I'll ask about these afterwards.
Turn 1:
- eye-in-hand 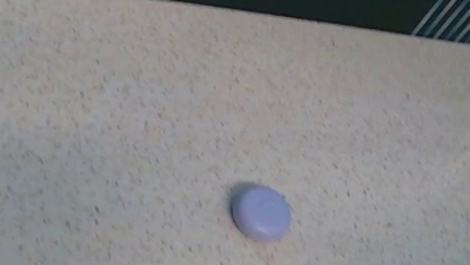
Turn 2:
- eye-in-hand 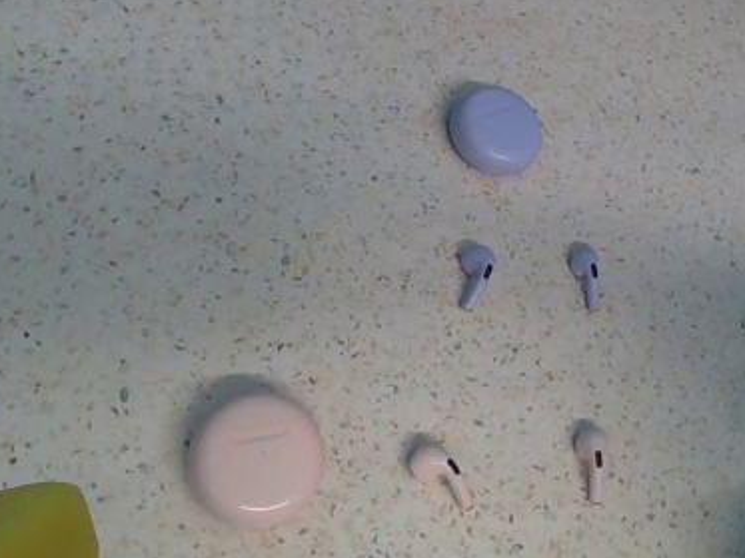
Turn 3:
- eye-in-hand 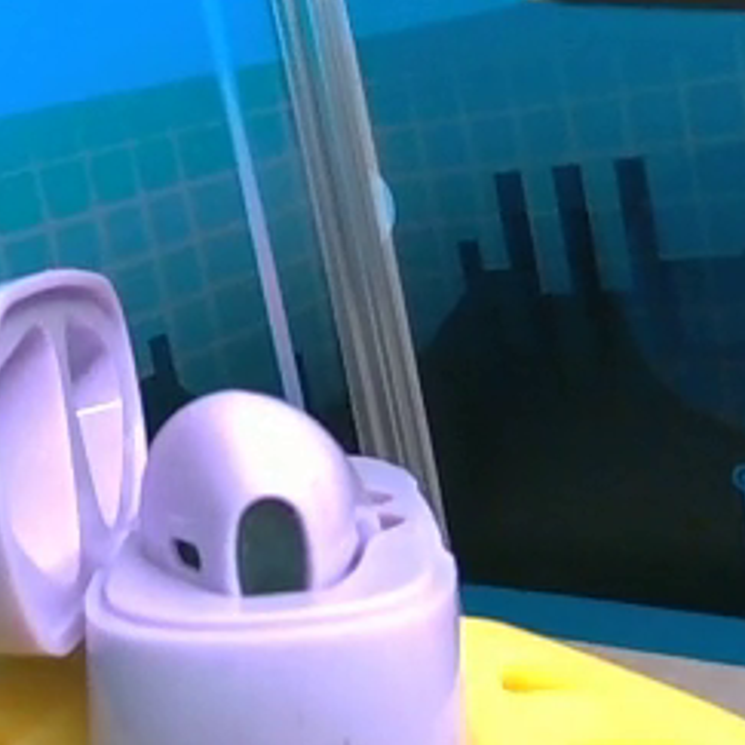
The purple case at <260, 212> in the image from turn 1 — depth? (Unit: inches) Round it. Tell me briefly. The purple case at <260, 212> in the image from turn 1 sits about 17 inches away.
